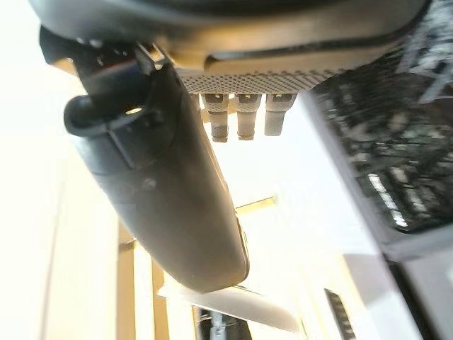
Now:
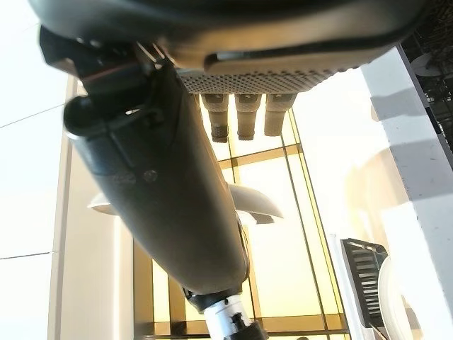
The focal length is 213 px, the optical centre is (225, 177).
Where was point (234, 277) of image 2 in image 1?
on the gripper
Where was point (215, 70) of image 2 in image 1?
on the gripper
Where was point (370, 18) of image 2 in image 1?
on the gripper
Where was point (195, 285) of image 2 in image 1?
on the gripper
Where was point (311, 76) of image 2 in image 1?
on the gripper
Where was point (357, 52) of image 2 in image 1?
on the gripper
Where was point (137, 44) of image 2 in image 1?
on the gripper
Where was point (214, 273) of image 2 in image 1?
on the gripper
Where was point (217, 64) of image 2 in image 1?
on the gripper
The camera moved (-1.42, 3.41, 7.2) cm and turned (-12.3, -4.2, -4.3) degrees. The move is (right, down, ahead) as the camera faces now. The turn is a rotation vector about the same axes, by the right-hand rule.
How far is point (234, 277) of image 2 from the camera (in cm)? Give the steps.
In image 1: it moves with the camera, so can't triangulate
Depth ~ 9.4 cm
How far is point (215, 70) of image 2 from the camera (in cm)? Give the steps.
In image 1: it moves with the camera, so can't triangulate
Depth ~ 6.0 cm
